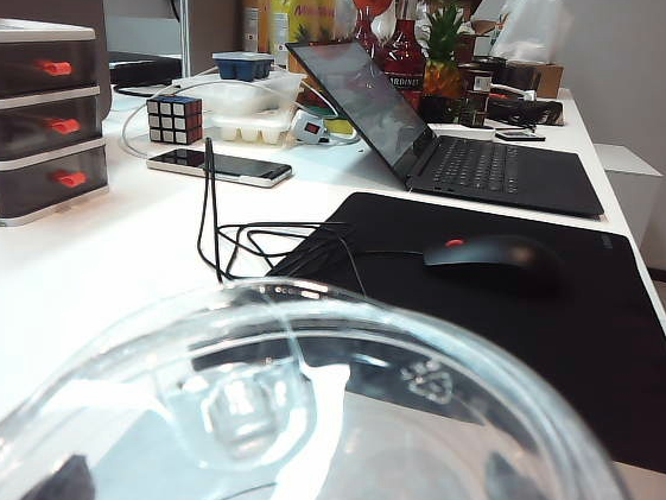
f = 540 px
<question>Of the point at 570,413 and the point at 525,13, which sits deeper in the scene?</question>
<answer>point at 525,13</answer>
<question>Could you estimate how far the point at 607,101 is from the camera (metres)? A rough figure will do. Number only.</question>
<answer>1.96</answer>
<question>From where this photo was taken, how far away is the point at 559,108 (metres)? A rough figure will do. Number only.</question>
<answer>1.17</answer>
<question>Where along the depth axis is the point at 572,176, counting from the camera (metres)? A rough figure will do. Number only.</question>
<answer>0.72</answer>
<question>Is the point at 616,367 less than 0.64 m away from where the picture was taken? Reply YES or NO.</question>
<answer>YES</answer>
<question>Could you estimate how far the point at 115,35 is from the camera (metres)? A rough figure will do. Number only.</question>
<answer>1.59</answer>
<question>Find the distance between the point at 525,13 and the point at 607,101. Report lengths in metres. A rough figure will do. Number only.</question>
<answer>0.56</answer>
